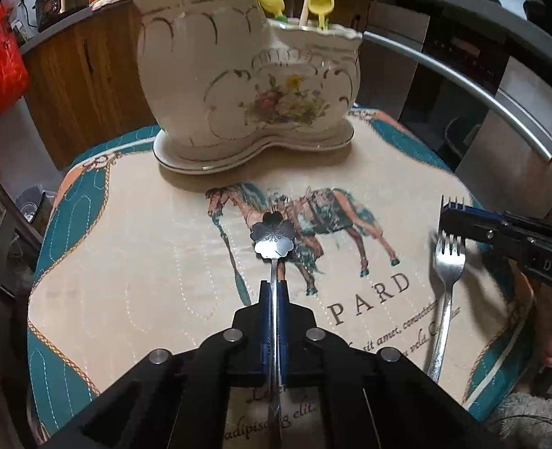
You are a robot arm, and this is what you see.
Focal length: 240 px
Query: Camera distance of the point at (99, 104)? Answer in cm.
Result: Roughly 69.6 centimetres
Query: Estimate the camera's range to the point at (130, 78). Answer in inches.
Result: Roughly 27.0 inches
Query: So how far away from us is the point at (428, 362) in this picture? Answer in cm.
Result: Roughly 10.6 centimetres
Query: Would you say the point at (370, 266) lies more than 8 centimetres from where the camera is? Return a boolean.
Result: True
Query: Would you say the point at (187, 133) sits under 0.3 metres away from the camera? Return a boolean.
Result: True
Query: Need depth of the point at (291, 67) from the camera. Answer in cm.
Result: Roughly 13.3 centimetres
